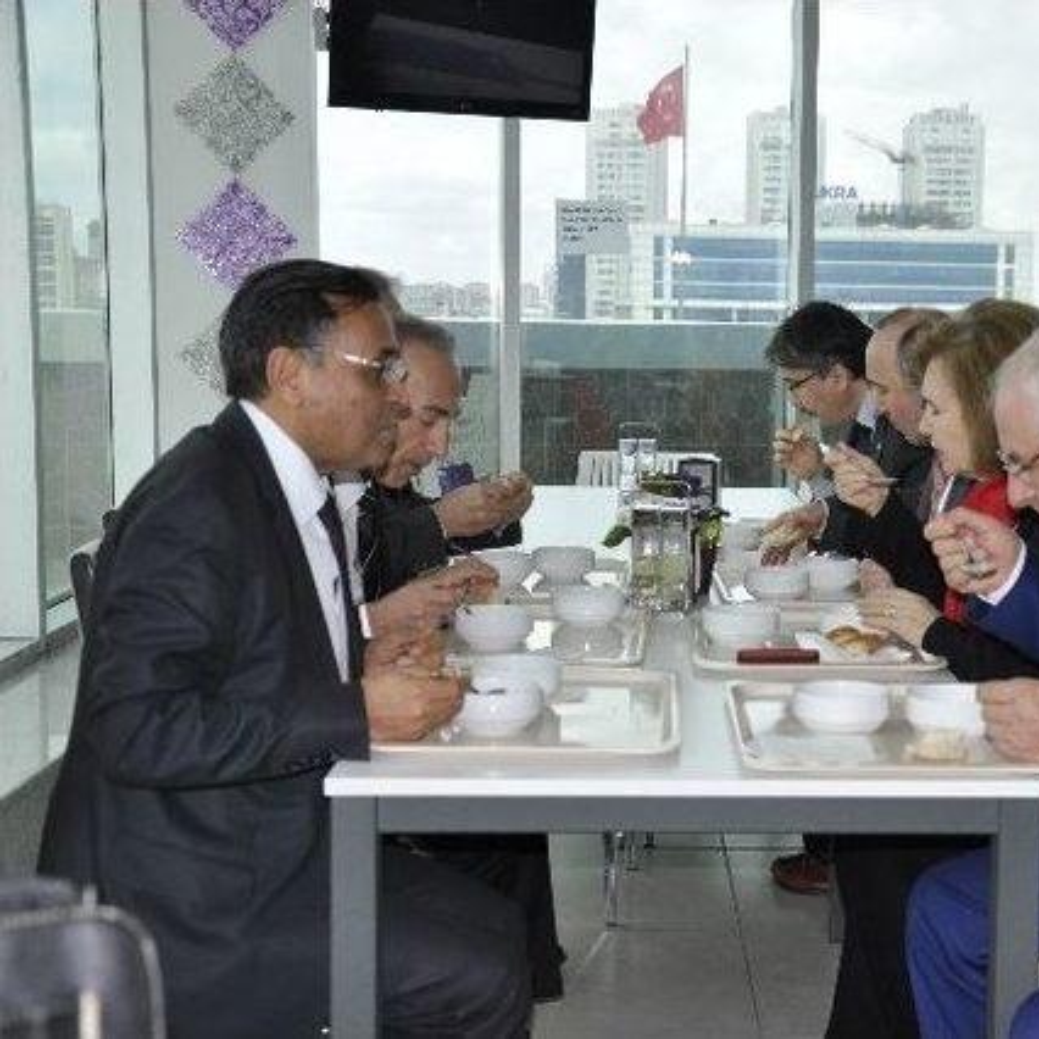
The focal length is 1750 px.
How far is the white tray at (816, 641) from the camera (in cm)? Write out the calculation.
Edge pixels: (692, 662), (934, 659)
Actual size ≈ 34.3 cm
Apparent size = √((934 − 692)² + (662 − 659)²) = 242 px
Depth = focal length × actual size ÷ apparent size = 1750 × 34.3 ÷ 242 = 248.0 cm
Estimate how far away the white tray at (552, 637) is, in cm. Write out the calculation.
Edge pixels: (458, 646), (646, 645)
Actual size ≈ 28.5 cm
Apparent size = √((646 − 458)² + (646 − 645)²) = 188 px
Depth = focal length × actual size ÷ apparent size = 1750 × 28.5 ÷ 188 = 265.3 cm
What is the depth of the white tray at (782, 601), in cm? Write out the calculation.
Edge pixels: (709, 591), (852, 591)
Actual size ≈ 26.0 cm
Apparent size = 852 − 709 = 143 px
Depth = focal length × actual size ÷ apparent size = 1750 × 26.0 ÷ 143 = 318.2 cm
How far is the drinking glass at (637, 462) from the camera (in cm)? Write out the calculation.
Edge pixels: (631, 422), (630, 501)
Actual size ≈ 23.2 cm
Apparent size = √((631 − 630)² + (501 − 422)²) = 79 px
Depth = focal length × actual size ÷ apparent size = 1750 × 23.2 ÷ 79 = 513.9 cm
